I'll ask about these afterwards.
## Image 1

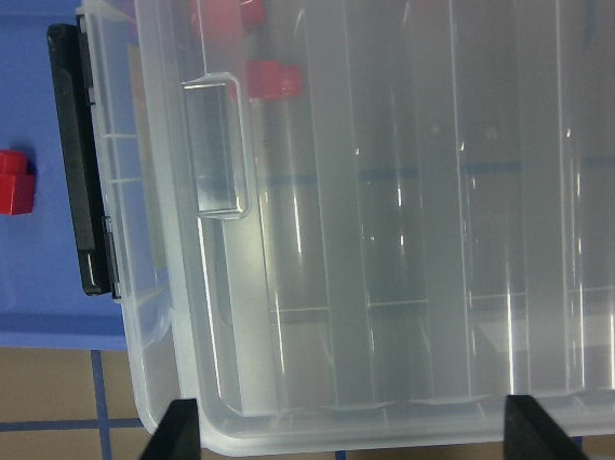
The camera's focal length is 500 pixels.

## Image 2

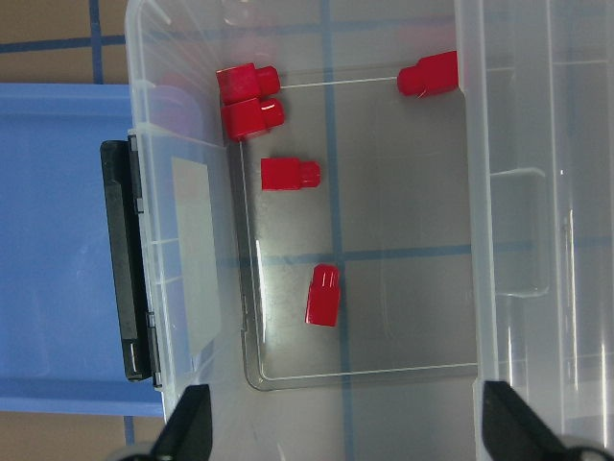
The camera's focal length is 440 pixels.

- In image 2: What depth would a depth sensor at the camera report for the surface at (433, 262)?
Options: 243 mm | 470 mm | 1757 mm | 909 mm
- 470 mm
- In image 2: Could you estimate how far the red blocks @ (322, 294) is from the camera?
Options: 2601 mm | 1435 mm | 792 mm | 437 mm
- 437 mm
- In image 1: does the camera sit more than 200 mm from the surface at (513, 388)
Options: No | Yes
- Yes
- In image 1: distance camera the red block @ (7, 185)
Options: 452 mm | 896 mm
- 452 mm
